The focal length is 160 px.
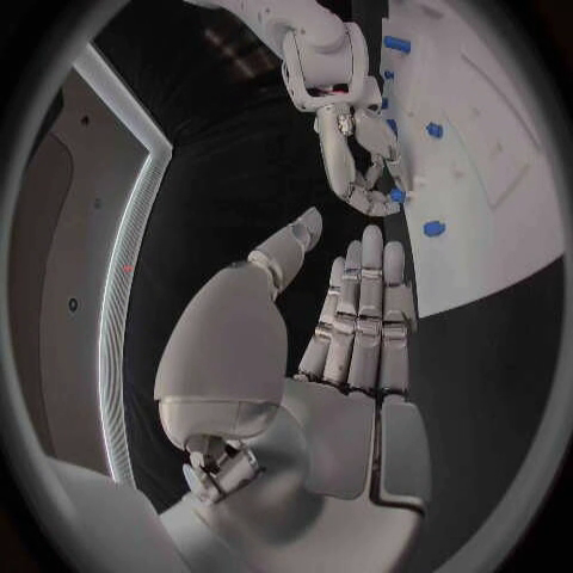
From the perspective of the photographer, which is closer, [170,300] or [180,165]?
[170,300]

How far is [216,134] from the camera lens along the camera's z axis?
107.4 centimetres

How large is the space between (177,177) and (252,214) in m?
0.945

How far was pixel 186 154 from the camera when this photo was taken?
112.5 cm

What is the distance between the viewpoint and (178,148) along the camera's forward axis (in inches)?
48.00

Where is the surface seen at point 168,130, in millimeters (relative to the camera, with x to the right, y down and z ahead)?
(-1187, -1220, 1041)

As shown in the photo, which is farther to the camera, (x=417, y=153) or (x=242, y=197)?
(x=242, y=197)

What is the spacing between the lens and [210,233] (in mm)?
806

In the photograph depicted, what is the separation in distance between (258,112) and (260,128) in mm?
226

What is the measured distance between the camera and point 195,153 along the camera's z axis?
1087mm

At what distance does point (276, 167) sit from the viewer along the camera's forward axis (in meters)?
0.807

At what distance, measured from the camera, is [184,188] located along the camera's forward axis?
0.991 metres

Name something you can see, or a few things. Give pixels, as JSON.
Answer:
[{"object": "bright light strip", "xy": [124, 264]}]

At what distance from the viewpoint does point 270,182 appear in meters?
0.791

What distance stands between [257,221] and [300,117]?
71.9cm

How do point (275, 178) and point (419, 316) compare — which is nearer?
point (419, 316)

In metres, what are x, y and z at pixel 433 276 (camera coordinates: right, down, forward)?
(0.183, -0.009, 0.157)

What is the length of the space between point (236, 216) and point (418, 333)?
833mm
